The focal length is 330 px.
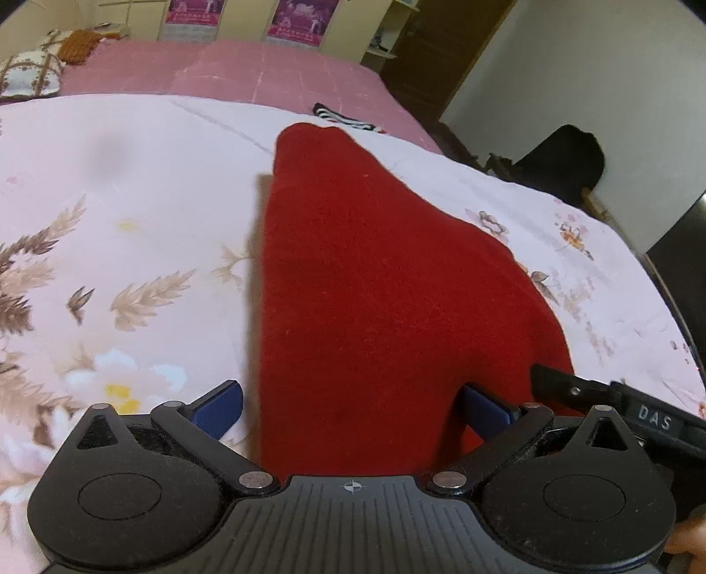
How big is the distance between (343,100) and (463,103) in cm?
245.4

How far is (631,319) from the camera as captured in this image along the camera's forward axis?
42.7 centimetres

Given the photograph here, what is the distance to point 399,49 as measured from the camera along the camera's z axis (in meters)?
2.222

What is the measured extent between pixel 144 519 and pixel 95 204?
0.236 m

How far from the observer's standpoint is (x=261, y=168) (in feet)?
0.875

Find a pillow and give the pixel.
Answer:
(31,73)

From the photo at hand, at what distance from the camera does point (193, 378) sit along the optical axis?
0.499 ft

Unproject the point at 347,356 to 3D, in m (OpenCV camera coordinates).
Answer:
(-0.003, 0.021, 0.136)

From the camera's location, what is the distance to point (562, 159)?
1.731 meters

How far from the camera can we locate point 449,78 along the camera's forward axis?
2555 millimetres

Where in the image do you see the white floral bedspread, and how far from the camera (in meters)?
(133, 186), 0.202 meters

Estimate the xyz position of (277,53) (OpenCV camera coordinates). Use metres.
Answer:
(-0.367, -1.206, 1.207)

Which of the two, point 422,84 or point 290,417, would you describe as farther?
point 422,84

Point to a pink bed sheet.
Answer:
(247, 71)

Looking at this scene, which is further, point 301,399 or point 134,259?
point 134,259

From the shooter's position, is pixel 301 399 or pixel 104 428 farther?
pixel 301 399

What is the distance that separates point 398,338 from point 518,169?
94.18 inches

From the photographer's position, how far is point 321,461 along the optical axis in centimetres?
11.6

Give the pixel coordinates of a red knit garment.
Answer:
(371, 283)

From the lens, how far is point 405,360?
0.139 metres

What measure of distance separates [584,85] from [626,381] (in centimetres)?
247.7

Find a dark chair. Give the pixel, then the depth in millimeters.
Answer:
(565, 164), 1719 millimeters
